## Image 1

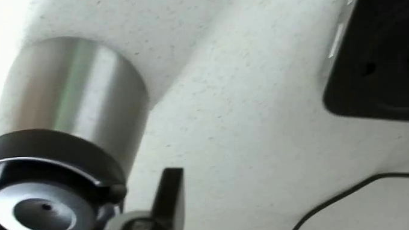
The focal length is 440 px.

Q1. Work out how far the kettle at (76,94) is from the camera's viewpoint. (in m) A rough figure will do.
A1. I'd say 0.42 metres.

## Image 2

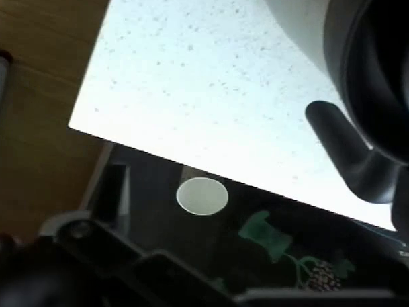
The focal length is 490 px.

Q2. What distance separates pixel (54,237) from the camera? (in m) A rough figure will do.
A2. Estimated at 0.11 metres.

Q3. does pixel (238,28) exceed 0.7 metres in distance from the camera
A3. No.

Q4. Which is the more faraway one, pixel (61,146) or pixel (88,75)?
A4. Pixel (61,146) is the farther one.

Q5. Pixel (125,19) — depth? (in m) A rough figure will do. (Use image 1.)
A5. Its depth is about 0.46 metres.

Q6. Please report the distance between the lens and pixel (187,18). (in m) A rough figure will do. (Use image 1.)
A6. That's 0.46 metres.

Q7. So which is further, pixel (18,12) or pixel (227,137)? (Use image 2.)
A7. Pixel (18,12) is the farther one.

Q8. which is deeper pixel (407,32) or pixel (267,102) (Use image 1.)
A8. Probably pixel (267,102).

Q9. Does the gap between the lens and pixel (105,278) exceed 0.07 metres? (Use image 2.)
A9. Yes.

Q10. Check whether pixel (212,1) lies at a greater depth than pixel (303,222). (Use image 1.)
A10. No.

